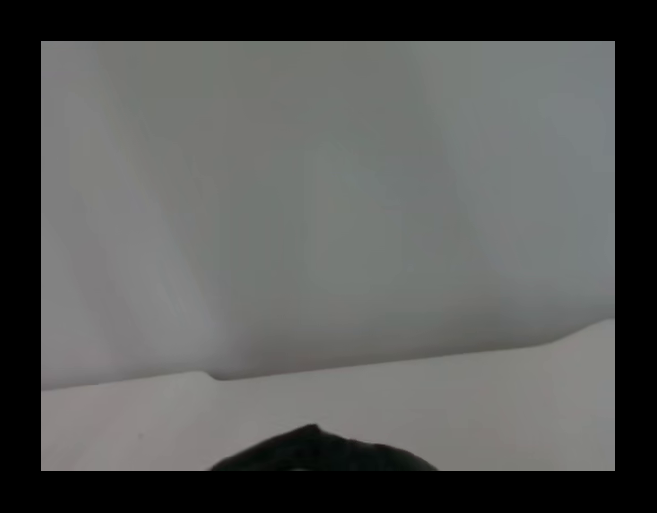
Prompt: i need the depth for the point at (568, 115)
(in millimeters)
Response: ~360 millimetres

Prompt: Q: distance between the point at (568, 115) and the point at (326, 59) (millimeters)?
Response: ~169 millimetres

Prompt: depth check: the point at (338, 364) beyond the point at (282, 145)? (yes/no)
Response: Yes

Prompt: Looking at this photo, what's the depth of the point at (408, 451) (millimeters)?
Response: ~372 millimetres

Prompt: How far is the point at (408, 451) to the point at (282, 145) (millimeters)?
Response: ~248 millimetres

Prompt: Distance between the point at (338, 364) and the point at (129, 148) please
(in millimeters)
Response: ~279 millimetres

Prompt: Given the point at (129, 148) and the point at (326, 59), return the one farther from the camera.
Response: The point at (129, 148)

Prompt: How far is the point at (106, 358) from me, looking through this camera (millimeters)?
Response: ~655 millimetres

